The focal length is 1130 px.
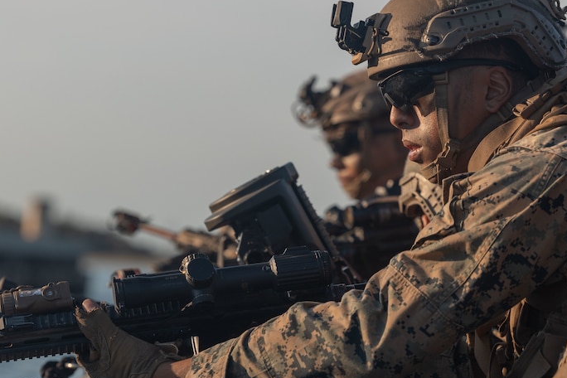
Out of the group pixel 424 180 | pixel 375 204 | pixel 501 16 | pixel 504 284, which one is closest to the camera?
pixel 504 284

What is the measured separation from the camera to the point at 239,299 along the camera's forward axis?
14.3ft

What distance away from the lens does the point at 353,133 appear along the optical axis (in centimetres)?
998

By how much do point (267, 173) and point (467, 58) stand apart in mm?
1441

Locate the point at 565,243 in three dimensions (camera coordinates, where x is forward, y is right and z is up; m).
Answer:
(3.61, 0.89, -0.17)

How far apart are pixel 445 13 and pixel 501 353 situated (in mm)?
1260

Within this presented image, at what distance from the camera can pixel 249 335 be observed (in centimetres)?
389

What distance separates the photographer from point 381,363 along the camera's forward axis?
3587 millimetres

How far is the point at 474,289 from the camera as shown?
3552 millimetres

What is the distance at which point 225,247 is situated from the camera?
7.15 meters

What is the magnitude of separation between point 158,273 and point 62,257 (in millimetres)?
49697

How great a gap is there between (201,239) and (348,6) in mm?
4776

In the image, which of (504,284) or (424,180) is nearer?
(504,284)

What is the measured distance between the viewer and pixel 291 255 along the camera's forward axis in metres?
4.38

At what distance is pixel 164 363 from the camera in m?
4.02

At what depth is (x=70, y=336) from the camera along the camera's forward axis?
4.09m

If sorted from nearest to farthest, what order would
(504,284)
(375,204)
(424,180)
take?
(504,284) → (424,180) → (375,204)

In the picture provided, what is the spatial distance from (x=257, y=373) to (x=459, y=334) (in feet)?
2.25

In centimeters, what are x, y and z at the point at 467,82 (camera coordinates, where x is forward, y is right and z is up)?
(421, 68, 39)

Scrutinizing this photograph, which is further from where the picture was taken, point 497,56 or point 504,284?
point 497,56

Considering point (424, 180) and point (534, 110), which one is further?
point (424, 180)

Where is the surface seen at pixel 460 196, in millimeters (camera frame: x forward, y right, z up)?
(3678, 572, -23)

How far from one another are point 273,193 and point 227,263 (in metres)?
1.78
